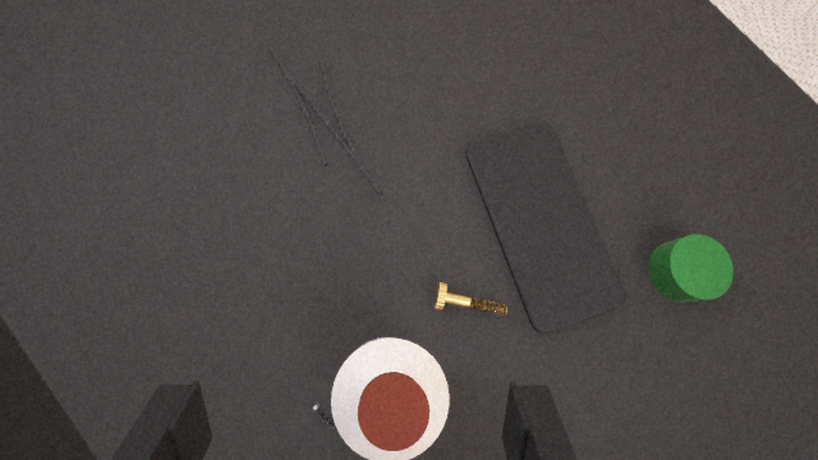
Of the cap and the bottle, the one closer to the gripper's fingertips is the bottle.
The off-center distance of the bolt at (x=465, y=302) from the gripper centerline is 57 mm to the right.
In camera coordinates, the bolt at (x=326, y=419) has a depth of 302 mm.
Compared with the fingertips, the bolt at (x=326, y=419) sits off to the side by 39 mm to the left.
The gap between the jaw tips and the surface at (x=338, y=24) is about 336 mm.
In the tool frame, the surface at (x=582, y=77) is offset from the fingertips by 164 mm to the right, 47 mm up and 305 mm forward.
The arm's lateral step to align the jaws with the surface at (x=752, y=224) is 291 mm to the right.
The camera is separated from the bolt at (x=465, y=302) by 316 mm.
